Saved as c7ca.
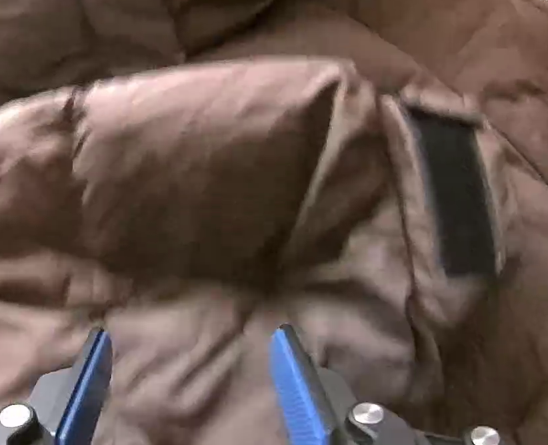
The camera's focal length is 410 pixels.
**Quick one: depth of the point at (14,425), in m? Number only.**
0.060

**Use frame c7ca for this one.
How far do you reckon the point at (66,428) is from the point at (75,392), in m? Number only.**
0.012

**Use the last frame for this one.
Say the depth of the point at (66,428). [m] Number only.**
0.065

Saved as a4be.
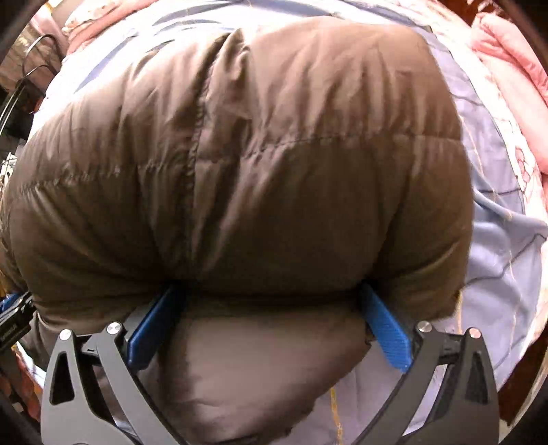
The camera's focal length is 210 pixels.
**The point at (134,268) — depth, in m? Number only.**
0.091

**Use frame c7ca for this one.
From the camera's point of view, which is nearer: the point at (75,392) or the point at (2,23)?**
point at (75,392)

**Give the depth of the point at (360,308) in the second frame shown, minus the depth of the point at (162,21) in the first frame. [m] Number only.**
-0.159

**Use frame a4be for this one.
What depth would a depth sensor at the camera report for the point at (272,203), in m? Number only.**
0.070

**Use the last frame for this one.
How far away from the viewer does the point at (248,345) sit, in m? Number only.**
0.083

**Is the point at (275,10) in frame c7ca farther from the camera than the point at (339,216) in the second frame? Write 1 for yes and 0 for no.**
1

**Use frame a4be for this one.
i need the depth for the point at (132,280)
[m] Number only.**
0.091

